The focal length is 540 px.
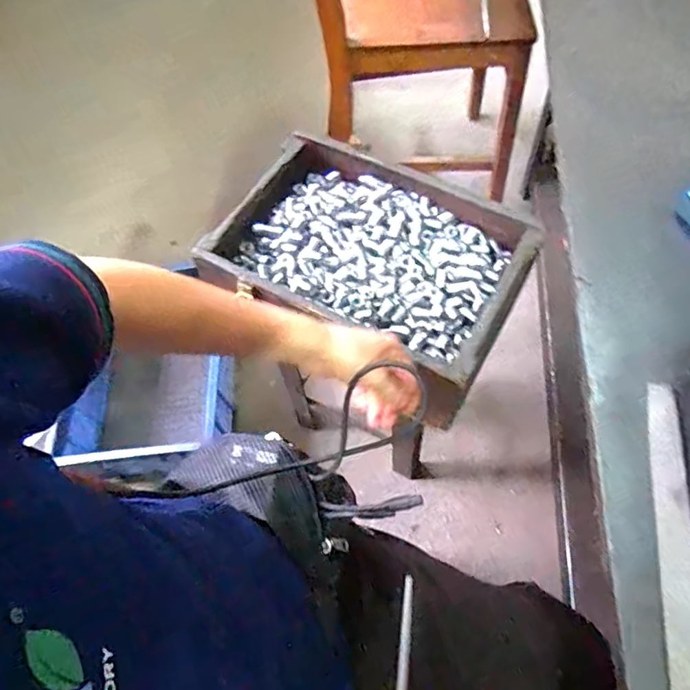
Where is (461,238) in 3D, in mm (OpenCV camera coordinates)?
(142, -131, 657)

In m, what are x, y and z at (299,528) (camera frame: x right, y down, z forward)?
(-0.040, 0.165, 0.482)

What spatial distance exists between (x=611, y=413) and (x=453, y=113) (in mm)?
1318

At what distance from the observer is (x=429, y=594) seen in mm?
543

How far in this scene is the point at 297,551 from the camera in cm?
47.7

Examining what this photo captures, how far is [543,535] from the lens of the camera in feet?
3.138

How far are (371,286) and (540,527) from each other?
24.34 inches

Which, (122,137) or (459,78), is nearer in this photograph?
(459,78)

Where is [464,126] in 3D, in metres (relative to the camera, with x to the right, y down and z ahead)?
(0.349, -0.641, 1.574)

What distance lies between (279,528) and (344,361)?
159mm

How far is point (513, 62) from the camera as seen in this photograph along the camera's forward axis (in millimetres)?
974

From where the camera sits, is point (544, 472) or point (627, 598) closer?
point (627, 598)

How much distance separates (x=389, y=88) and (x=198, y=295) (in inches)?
52.82

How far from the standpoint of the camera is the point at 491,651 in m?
0.522

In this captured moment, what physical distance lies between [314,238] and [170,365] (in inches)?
27.17

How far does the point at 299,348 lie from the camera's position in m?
0.461

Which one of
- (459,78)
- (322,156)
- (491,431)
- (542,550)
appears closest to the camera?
(322,156)

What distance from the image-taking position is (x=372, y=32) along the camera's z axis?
3.401ft

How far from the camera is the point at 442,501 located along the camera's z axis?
99.8 centimetres

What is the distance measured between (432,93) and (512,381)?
2.934 ft

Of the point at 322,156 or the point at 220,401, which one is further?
the point at 220,401

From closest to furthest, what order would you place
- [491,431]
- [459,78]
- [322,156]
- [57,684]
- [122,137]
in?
[57,684] → [322,156] → [491,431] → [459,78] → [122,137]

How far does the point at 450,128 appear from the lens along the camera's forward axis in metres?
1.587
